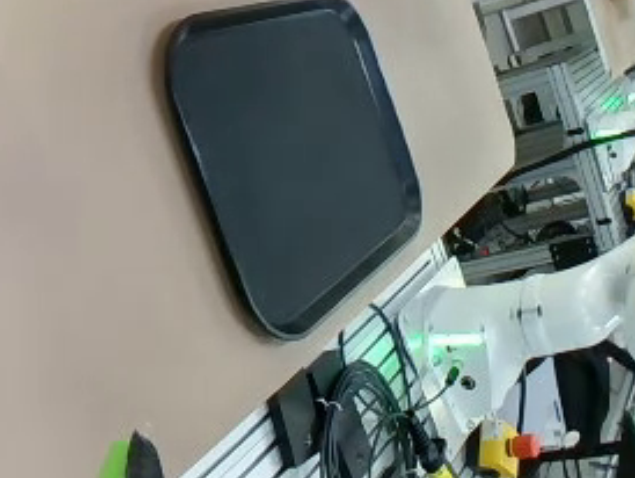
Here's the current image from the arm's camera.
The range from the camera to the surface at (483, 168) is one hundred eleven centimetres.
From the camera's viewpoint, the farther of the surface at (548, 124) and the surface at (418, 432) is the surface at (548, 124).
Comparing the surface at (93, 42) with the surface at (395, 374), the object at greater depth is the surface at (395, 374).
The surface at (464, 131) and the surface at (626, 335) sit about thirty-four centimetres from each other.
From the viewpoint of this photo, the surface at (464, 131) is one hundred eight centimetres away.
